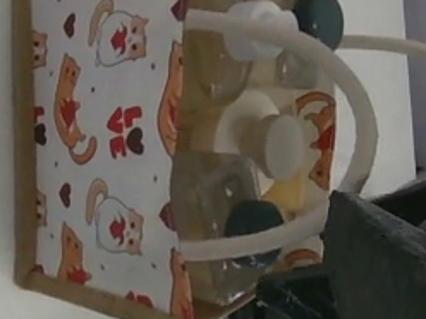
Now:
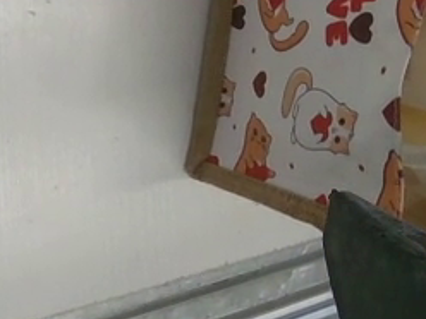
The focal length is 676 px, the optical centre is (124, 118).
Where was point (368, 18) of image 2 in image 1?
[138, 132]
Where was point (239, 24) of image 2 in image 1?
[42, 141]
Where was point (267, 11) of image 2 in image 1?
[63, 128]
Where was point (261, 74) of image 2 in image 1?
[66, 186]
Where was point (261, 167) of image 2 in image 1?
[79, 271]
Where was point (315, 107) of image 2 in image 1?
[111, 213]
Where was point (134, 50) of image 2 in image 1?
out of view
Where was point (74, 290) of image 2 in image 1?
out of view
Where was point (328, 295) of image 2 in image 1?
out of view
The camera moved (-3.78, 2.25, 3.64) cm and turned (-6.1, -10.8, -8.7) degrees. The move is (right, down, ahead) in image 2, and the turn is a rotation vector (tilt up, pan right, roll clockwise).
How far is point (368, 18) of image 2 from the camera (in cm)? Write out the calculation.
Same point in image 1: (138, 132)
Lens distortion: small
With the camera's turn undone = (138, 132) rotated by (6.1, 10.8, 8.7) degrees = (271, 71)
Disparity in x = 271 - 368 = -97 px
Pixels from centre = 271 - 124 = 147 px
Depth = (focal length · move right - pixels from centre · move ahead) / disparity = (676 · (-3.78) - 147 · 3.64) / (-97) = (-2555.28 - 535.08) / (-97) = -3090.36 / (-97) = 31.9 cm
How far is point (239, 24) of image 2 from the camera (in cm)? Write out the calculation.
Same point in image 1: (42, 141)
Lens distortion: small
With the camera's turn undone = (42, 141) rotated by (6.1, 10.8, 8.7) degrees = (172, 66)
Disparity in x = 172 - 239 = -67 px
Pixels from centre = 172 - 124 = 48 px
Depth = (focal length · move right - pixels from centre · move ahead) / disparity = (676 · (-3.78) - 48 · 3.64) / (-67) = (-2555.28 - 174.72) / (-67) = -2730 / (-67) = 40.7 cm
